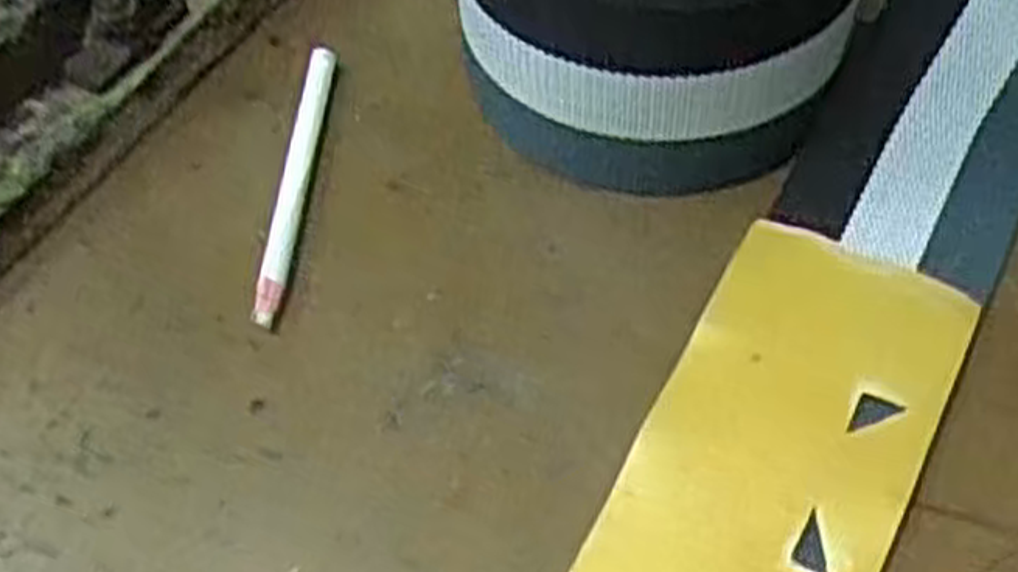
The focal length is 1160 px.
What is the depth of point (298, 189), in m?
0.389
